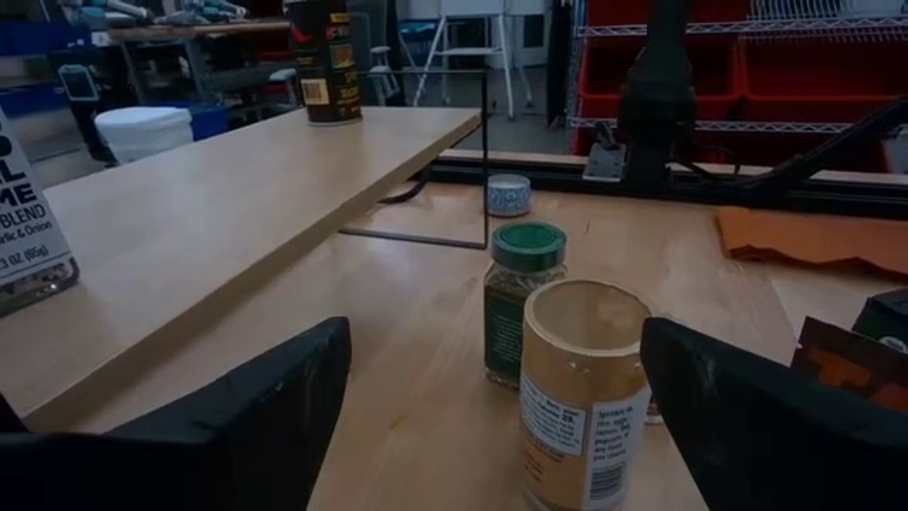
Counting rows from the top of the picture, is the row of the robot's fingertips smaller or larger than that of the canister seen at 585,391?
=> smaller
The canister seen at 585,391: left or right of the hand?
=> right
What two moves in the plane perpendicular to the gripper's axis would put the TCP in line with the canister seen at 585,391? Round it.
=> right: 0.04 m; down: 0.06 m
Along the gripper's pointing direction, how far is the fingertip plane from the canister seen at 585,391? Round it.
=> 0.06 m
